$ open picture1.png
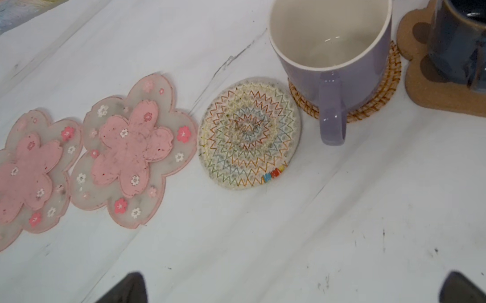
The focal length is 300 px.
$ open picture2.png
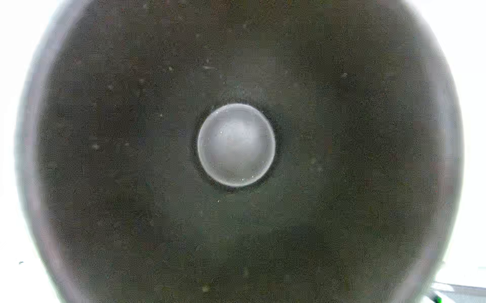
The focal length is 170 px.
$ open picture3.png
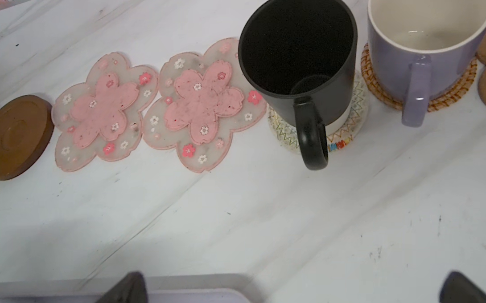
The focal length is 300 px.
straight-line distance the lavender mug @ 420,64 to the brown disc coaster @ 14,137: 19.4 inches.
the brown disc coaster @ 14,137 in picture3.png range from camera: 17.6 inches.
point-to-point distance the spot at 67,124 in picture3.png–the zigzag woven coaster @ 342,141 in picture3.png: 13.8 inches.
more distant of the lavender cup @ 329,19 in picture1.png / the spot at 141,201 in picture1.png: The spot at 141,201 in picture1.png.
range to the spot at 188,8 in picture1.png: 14.8 inches.
